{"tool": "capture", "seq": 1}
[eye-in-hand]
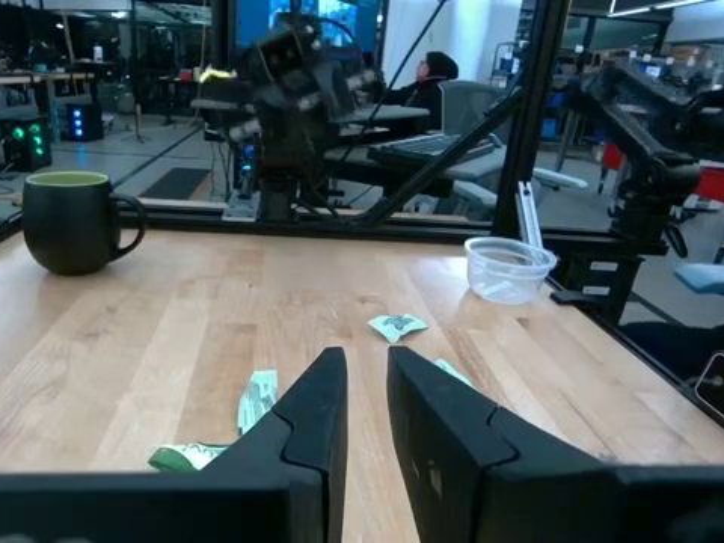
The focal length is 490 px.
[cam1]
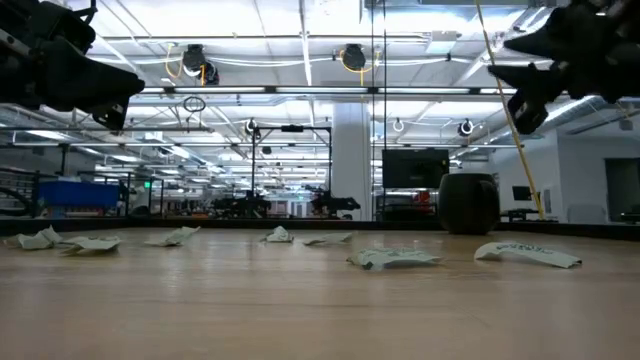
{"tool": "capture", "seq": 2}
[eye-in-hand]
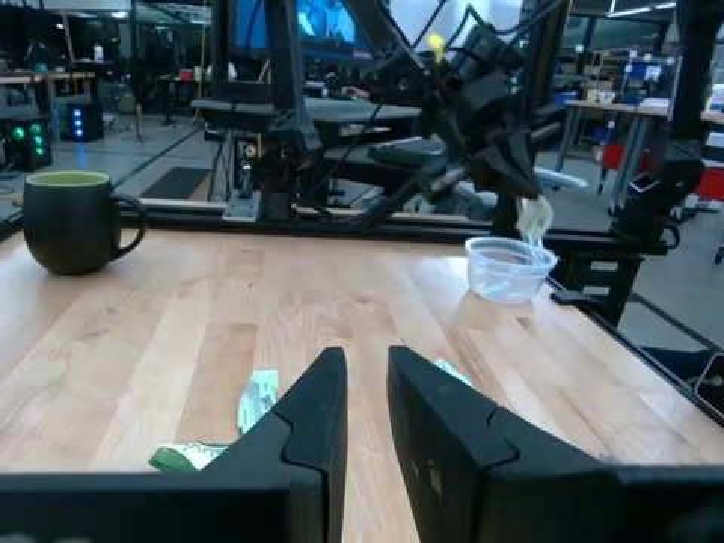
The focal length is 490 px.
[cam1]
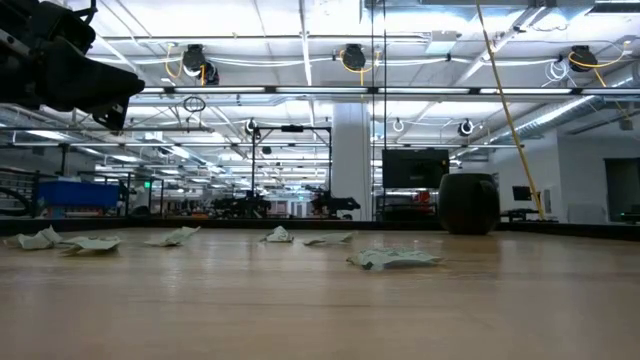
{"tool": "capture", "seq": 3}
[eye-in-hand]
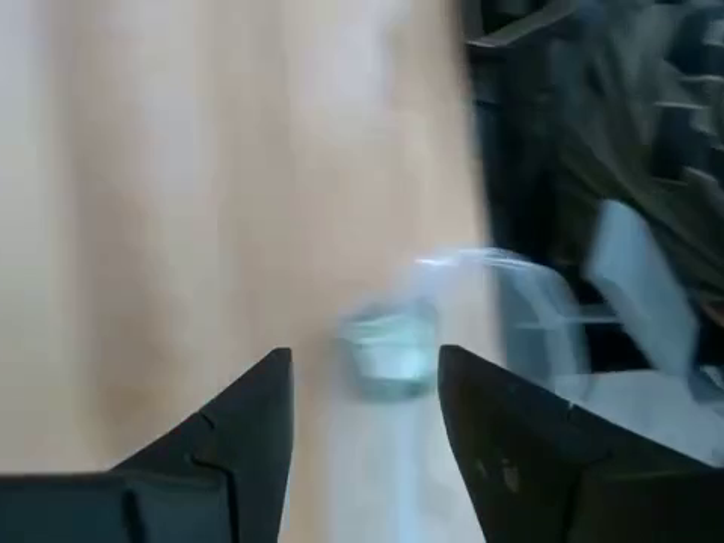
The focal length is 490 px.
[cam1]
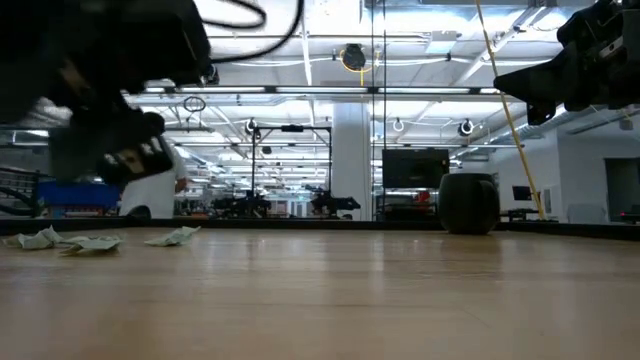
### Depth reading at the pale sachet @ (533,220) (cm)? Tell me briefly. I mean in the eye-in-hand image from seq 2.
Roughly 71.6 centimetres.

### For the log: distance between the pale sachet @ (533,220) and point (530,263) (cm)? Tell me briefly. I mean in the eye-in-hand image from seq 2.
I get 9.4 centimetres.

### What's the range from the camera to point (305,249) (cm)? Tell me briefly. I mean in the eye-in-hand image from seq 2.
It's about 69.1 centimetres away.

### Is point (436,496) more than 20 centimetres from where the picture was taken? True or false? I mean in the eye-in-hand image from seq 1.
False.

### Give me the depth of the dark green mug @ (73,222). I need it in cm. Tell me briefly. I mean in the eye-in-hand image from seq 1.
About 49.6 centimetres.

